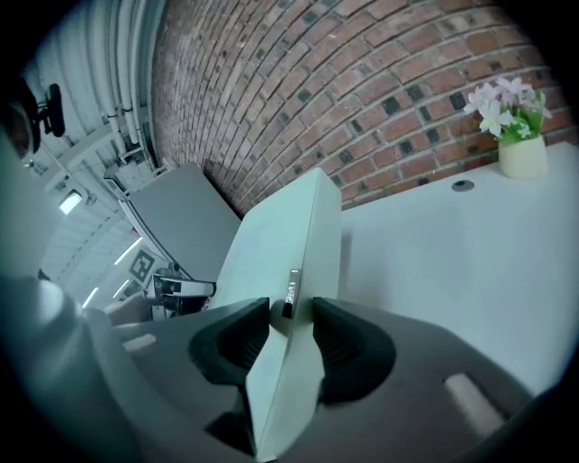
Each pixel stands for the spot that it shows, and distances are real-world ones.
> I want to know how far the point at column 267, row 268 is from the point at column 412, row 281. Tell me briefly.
It comes to 220 millimetres.
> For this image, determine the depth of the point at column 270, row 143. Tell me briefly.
506 millimetres from the camera.
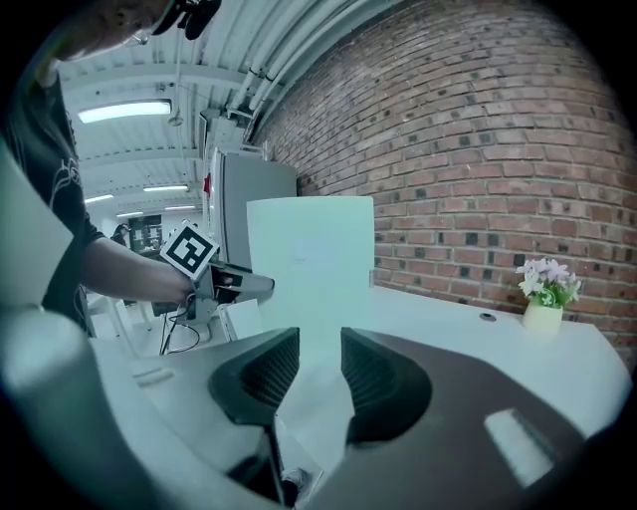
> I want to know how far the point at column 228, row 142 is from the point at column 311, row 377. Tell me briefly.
It comes to 2863 millimetres.
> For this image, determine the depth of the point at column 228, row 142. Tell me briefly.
1823 millimetres from the camera.
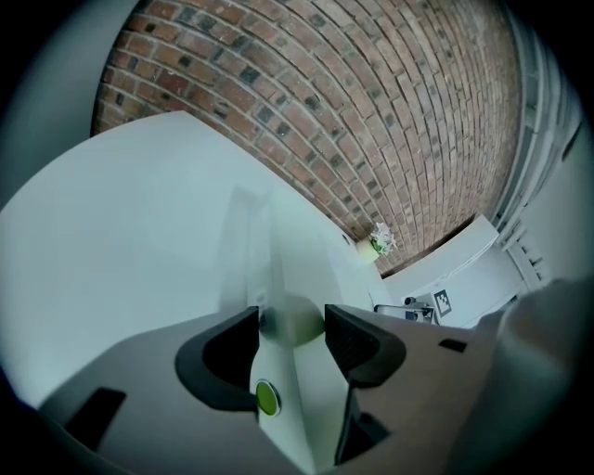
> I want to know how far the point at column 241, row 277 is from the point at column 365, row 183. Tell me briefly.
It comes to 567 millimetres.
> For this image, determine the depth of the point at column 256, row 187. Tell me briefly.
290 millimetres from the camera.
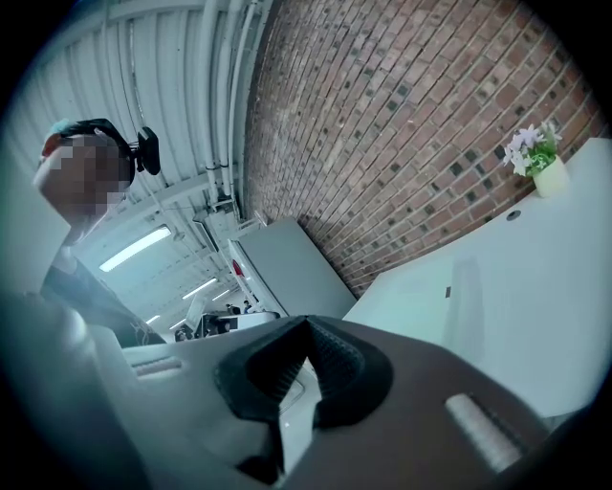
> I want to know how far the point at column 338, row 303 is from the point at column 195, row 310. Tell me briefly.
It comes to 965 millimetres.
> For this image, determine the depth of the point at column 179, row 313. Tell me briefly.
3386 millimetres from the camera.
